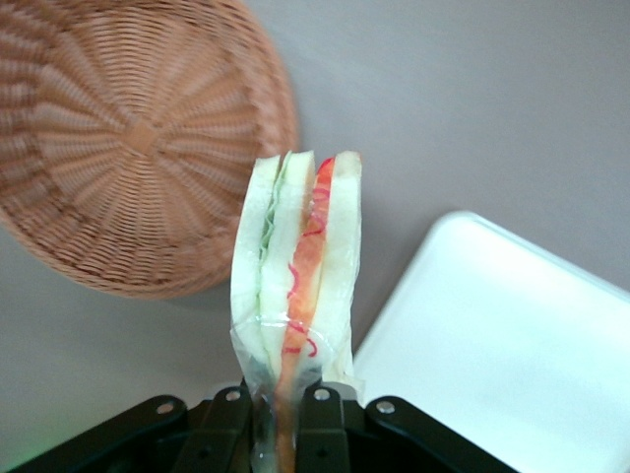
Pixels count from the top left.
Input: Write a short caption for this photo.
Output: A gripper holding a sandwich between a wicker basket and a white tray.
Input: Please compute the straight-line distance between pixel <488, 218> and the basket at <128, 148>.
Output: 36.2 cm
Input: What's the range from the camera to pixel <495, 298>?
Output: 41.2 cm
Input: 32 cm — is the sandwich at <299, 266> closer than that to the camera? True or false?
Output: True
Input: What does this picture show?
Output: A black gripper holds a wrapped sandwich above a grey surface, with a round woven basket on the left and a white tray on the right.
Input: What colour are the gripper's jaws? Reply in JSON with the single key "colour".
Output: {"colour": "black"}
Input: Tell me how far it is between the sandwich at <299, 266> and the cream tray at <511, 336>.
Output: 38.2 cm
